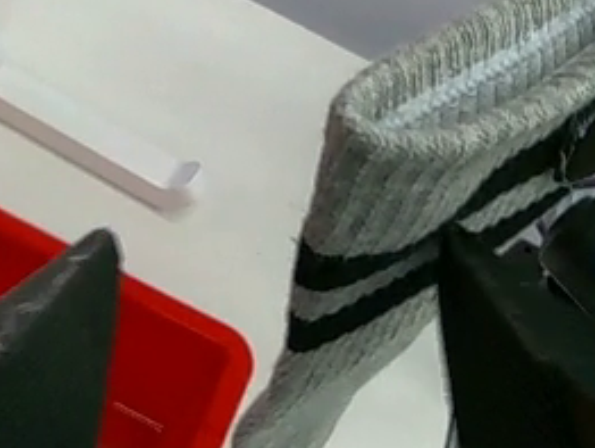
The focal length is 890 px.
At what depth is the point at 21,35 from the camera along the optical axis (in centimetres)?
62.8

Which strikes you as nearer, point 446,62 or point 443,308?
point 446,62

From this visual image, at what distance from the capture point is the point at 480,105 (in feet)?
0.40

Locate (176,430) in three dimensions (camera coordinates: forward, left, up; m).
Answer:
(0.446, 0.060, -0.100)

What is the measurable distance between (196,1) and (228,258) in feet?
0.89

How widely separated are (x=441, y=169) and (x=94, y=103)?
1.730 ft

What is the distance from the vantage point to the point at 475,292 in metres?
0.12

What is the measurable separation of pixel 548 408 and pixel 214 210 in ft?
1.67

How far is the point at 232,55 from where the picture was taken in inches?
27.73

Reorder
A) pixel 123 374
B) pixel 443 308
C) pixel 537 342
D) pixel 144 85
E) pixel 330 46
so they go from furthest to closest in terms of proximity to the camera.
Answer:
pixel 330 46
pixel 144 85
pixel 123 374
pixel 443 308
pixel 537 342

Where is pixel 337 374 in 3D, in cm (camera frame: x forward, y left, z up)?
(15.1, -0.6, -2.5)

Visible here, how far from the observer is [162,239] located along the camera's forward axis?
55.9 centimetres

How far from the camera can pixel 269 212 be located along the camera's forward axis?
60.9cm

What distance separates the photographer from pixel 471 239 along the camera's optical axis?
0.471 ft

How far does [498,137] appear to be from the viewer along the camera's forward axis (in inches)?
4.65

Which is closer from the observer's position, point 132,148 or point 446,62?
point 446,62

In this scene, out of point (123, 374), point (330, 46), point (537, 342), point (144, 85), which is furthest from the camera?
point (330, 46)

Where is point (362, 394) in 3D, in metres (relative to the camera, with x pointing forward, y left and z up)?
(0.542, -0.038, -0.100)

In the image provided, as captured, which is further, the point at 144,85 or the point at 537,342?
the point at 144,85

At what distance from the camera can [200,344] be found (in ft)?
1.42

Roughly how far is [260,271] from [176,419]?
0.452ft

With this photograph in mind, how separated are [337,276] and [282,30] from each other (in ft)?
2.15

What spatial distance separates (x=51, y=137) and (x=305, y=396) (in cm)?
44.8
